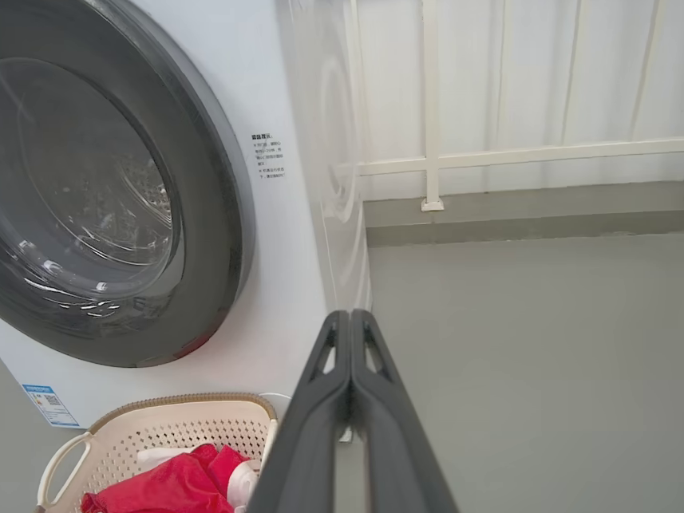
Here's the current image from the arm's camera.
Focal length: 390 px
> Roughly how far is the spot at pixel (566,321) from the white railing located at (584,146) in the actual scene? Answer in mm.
630 millimeters
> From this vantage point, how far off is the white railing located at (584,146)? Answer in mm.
1172 millimeters
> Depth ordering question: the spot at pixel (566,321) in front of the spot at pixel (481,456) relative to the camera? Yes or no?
No
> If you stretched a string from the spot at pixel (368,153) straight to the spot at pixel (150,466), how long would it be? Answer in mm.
1032 millimeters
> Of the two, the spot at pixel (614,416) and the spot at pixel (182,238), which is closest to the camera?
The spot at pixel (182,238)
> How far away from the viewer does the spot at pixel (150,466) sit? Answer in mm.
570 millimeters
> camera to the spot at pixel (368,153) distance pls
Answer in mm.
1281 millimeters
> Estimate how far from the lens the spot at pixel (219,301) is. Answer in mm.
450 millimeters
